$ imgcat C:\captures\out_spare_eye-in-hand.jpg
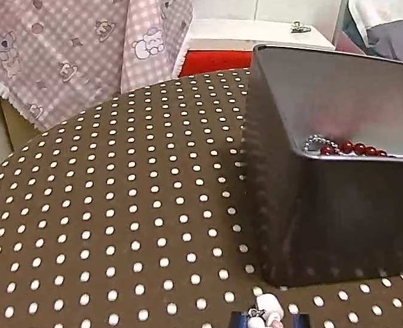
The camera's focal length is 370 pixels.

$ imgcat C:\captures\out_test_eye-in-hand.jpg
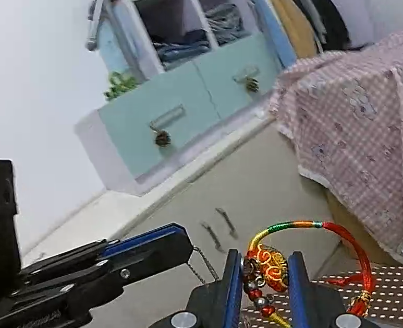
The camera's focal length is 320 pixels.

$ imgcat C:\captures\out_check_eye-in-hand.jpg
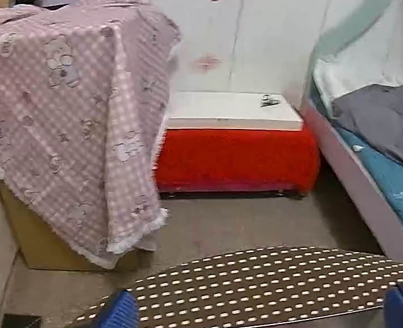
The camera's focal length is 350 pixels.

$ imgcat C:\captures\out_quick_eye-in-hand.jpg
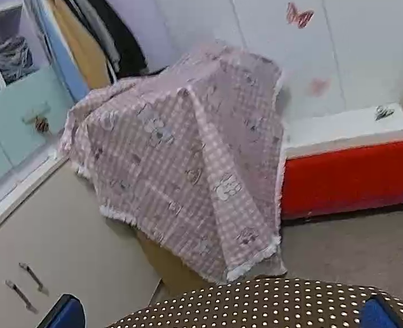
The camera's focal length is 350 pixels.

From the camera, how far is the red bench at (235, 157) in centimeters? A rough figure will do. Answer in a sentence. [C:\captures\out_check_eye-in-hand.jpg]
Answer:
It's about 144 cm away.
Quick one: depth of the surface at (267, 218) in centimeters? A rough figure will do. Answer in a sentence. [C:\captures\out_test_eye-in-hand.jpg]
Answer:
It's about 109 cm away.
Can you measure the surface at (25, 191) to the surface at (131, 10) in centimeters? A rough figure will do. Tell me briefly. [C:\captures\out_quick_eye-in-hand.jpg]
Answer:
About 101 cm, straight-line.
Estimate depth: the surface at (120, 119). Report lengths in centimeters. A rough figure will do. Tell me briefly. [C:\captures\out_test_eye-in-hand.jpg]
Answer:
Roughly 92 cm from the viewpoint.
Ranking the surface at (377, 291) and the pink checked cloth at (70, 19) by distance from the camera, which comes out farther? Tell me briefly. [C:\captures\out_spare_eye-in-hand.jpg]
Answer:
Farther: the pink checked cloth at (70, 19)
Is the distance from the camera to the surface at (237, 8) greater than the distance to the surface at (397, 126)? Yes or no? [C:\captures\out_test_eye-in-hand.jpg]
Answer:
yes
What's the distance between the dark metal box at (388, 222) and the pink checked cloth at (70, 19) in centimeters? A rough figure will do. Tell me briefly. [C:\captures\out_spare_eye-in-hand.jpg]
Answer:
Straight line: 88 cm.
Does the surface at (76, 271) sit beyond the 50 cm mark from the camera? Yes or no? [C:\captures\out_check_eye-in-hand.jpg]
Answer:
yes
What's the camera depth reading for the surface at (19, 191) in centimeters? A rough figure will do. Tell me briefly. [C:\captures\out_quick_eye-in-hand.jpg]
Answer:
Maybe 91 cm.
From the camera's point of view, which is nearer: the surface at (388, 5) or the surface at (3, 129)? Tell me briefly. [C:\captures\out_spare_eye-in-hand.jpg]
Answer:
The surface at (3, 129).
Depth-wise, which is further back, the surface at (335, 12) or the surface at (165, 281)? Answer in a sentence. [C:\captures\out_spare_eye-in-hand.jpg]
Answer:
The surface at (335, 12) lies farther out.
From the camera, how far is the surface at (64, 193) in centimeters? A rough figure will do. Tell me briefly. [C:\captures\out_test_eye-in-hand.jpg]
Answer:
Depth: 120 cm.
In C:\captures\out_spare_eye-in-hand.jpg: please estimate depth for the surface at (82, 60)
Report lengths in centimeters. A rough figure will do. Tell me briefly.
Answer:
Maybe 88 cm.
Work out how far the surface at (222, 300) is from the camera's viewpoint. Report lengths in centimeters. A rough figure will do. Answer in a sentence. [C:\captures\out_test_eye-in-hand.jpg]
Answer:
The camera is 9 cm from the surface at (222, 300).
